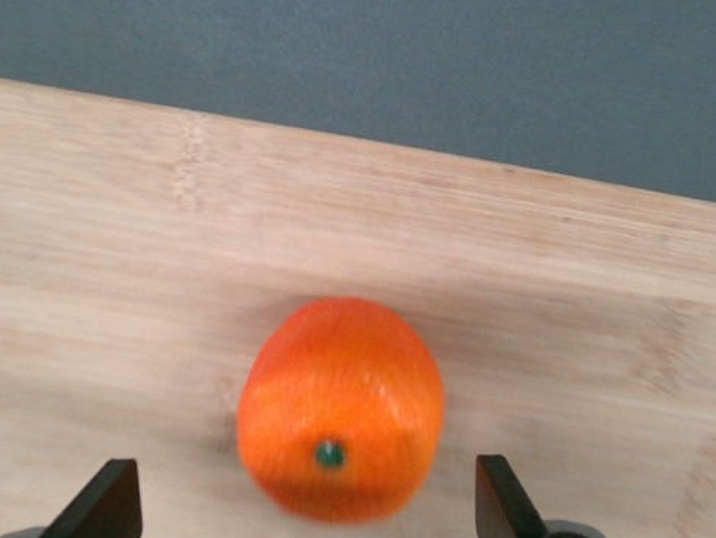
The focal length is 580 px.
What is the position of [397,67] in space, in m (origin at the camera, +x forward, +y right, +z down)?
(0.206, 0.014, -0.072)

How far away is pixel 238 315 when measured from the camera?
215mm

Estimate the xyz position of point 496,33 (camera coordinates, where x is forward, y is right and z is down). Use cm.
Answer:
(20.3, 4.9, -8.3)

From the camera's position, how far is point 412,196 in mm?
204

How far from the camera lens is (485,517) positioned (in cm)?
14.1

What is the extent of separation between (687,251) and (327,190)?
13.0 cm

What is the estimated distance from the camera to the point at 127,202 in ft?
0.678

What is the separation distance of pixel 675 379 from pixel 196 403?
18.3cm

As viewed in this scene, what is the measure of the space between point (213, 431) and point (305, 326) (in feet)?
0.241

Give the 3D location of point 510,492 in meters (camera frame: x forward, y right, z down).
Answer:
(0.127, 0.034, 0.050)

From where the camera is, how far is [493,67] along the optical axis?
0.676ft

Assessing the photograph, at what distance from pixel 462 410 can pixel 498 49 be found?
133 mm

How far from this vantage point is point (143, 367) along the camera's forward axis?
0.221 m

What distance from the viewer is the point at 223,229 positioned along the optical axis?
0.682 ft

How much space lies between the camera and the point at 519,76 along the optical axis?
0.677 ft

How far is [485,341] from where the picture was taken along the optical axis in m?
0.214

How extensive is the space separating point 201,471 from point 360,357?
0.347ft

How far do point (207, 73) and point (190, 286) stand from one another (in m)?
0.078
